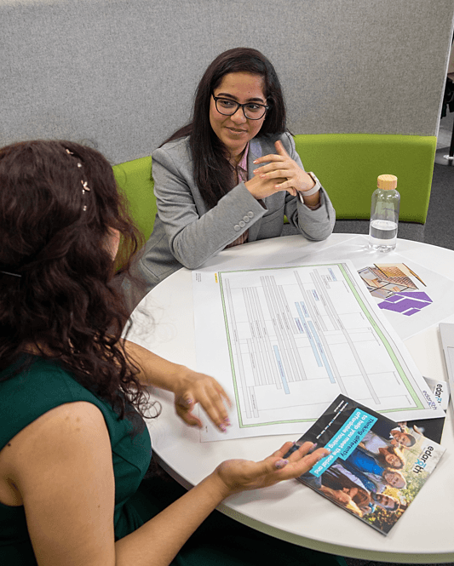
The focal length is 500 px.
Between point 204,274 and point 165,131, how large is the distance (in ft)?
3.47

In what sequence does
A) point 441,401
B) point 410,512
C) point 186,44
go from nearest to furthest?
1. point 410,512
2. point 441,401
3. point 186,44

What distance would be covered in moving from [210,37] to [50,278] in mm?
1806

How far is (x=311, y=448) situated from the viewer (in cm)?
85

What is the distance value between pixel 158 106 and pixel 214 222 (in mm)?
964

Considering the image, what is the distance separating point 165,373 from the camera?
104 cm

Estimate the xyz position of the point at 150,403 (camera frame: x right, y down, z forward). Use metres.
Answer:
(-0.15, 0.24, 1.00)

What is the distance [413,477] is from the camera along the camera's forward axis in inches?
32.1

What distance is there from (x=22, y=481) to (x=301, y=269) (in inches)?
37.5

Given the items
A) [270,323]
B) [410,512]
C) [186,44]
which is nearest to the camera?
[410,512]

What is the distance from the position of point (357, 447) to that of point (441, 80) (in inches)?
81.1

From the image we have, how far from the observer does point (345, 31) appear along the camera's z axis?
2242 mm

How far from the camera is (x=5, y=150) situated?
0.74m

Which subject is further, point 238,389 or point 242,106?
point 242,106

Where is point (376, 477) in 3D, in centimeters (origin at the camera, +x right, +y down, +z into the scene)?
(24, 32, 81)

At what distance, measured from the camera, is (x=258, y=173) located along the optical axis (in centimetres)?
144

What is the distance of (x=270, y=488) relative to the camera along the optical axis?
0.82 metres

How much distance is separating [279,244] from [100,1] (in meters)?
1.17

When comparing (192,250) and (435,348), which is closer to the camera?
(435,348)

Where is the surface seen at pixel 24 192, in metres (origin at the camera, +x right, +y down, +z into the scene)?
(-0.27, -0.12, 0.67)

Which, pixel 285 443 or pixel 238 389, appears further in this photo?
pixel 238 389

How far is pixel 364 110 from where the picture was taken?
2.41 metres

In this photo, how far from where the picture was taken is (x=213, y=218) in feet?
4.77
